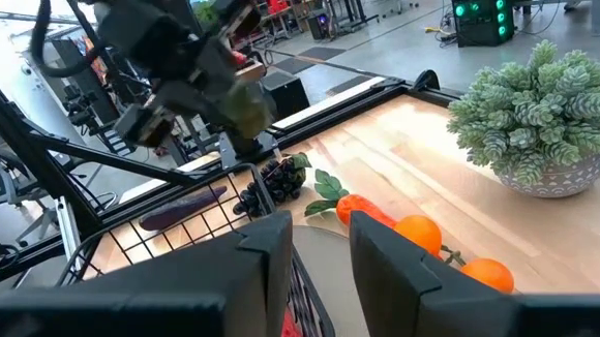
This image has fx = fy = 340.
Prompt: distance camera the point at (7,46)
Report lengths in mm. A rough figure will do. Tell me briefly.
Response: 3411 millimeters.

Prompt: Give the depth of the point at (504,108) relative to the camera. Report lengths in mm. A rough figure will do. Tell me briefly.
Response: 334 millimeters.

Prompt: How far does the point at (320,314) lie from the point of view of this shot, in mm? A rough figure will do. Answer in a sentence.
Response: I'd estimate 174 millimeters.

Prompt: Could you estimate how far the point at (221,84) is from the camera, in mm? A rough figure will do. Tell me briefly.
Response: About 306 millimeters from the camera.

Prompt: Tell me the depth offset from the point at (143,281) to the point at (310,125). Report lengths in mm. A rough figure will do. Tell me briefly.
Response: 702 millimeters farther.

Prompt: So how far away from us is the point at (350,273) in this picture, in mm? A rough figure will do. Tell me briefly.
Response: Roughly 369 millimeters.

Prompt: Could you work out the distance between the point at (7,46) and the point at (143,281), in mm? A rough figure will do. Tell me briefly.
Response: Close to 4705 millimeters.

